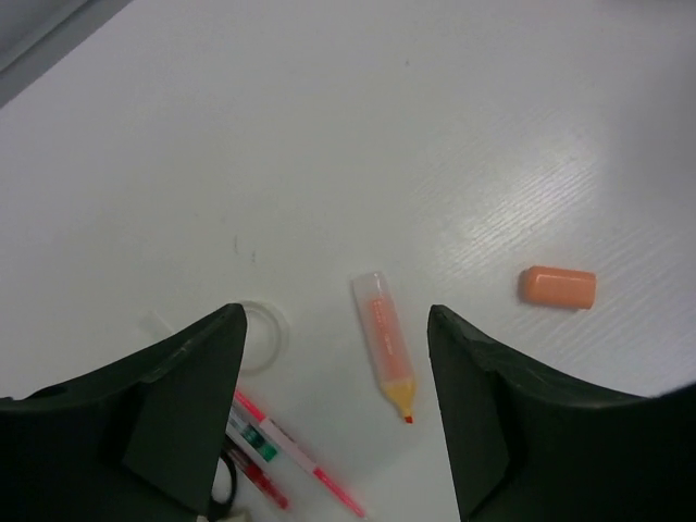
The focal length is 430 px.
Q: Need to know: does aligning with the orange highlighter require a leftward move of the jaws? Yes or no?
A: No
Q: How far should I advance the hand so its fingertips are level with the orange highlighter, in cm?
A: About 6.9 cm
